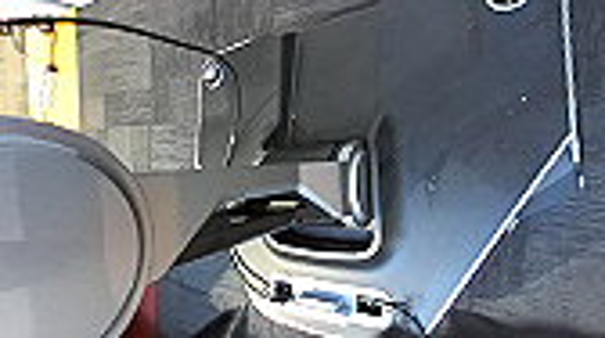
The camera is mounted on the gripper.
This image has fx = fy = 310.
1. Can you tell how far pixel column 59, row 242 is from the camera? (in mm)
Roughly 160 millimeters.
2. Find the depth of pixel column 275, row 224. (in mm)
Roughly 331 millimeters.
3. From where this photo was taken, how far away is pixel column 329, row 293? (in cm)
Roughly 51.8 centimeters.
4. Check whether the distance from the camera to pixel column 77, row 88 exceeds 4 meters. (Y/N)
N.
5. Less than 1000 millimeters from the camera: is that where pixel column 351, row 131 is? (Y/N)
Y.
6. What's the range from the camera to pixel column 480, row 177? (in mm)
Roughly 413 millimeters.
